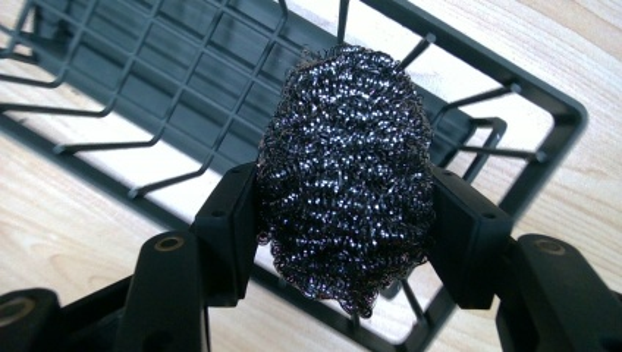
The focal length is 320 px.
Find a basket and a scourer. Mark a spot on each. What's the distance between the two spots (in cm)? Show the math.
Basket: at (169, 68), depth ≈ 16.6 cm
Scourer: at (344, 172), depth ≈ 7.1 cm
Difference across the image ≈ 9.9 cm
Depth difference = 16.6 − 7.1 = 9.5 cm
Straight-line distance = √(difference across the image² + depth difference²) = √(9.9² + 9.5²) = 13.7 cm
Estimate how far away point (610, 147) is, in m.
0.18
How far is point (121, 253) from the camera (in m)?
0.21
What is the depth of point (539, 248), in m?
0.07
